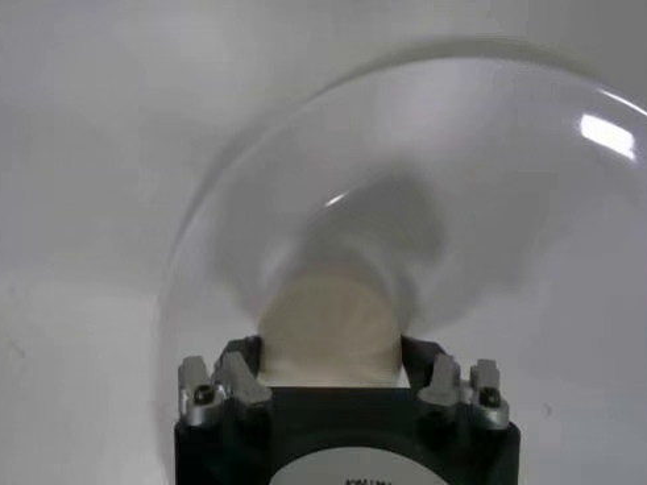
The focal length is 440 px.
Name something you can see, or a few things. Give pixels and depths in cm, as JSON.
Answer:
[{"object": "bun", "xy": [330, 332], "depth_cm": 23.1}, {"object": "plate", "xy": [572, 236], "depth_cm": 23.3}]

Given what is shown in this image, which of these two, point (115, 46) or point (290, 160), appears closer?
point (290, 160)

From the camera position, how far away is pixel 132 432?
0.815ft

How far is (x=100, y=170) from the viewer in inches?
9.94

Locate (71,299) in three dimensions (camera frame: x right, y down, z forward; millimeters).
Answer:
(-148, 34, 252)

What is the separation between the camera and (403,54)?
244 millimetres

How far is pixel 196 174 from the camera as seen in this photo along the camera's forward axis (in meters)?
0.250

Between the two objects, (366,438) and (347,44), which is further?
(347,44)

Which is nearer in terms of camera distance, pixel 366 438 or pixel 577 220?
pixel 366 438

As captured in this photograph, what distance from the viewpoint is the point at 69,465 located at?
0.819ft

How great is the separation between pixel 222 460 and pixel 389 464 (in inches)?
1.92

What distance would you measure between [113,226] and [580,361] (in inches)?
10.62

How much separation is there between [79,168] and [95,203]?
0.077 feet

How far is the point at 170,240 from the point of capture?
0.250 metres

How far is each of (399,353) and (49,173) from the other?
22.7 centimetres

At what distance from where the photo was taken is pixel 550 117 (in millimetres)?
223

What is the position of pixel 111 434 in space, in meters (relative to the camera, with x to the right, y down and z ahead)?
(-0.124, 0.112, 0.249)

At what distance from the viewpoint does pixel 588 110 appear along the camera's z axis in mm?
218
